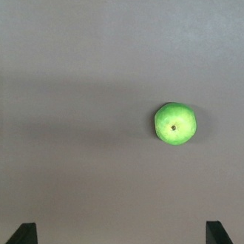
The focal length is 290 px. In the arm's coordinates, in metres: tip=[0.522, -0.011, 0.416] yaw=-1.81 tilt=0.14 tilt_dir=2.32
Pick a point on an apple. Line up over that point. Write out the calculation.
Apple: at (175, 124)
Where the gripper would land: (148, 104)
Offset right in the picture ≈ 0.050 m
Offset up in the picture ≈ -0.025 m
Picture right, in the arm's axes = (cos(yaw), sin(yaw)) = (cos(-1.81), sin(-1.81)) = (-0.237, -0.972)
Picture up, in the arm's axes = (-sin(yaw), cos(yaw)) = (0.972, -0.237)
Move = offset right · picture right + offset up · picture up = 0.050 · (-0.237, -0.972) + (-0.025) · (0.972, -0.237) = (-0.036, -0.043) m
New position = tip + move = (0.522, -0.011) + (-0.036, -0.043) = (0.486, -0.054) m
Distance to move = √((-0.036)² + (-0.043)²) = 0.056 m
Lined up already (within 0.02 m)? 0.056 ≥ 0.02, so no
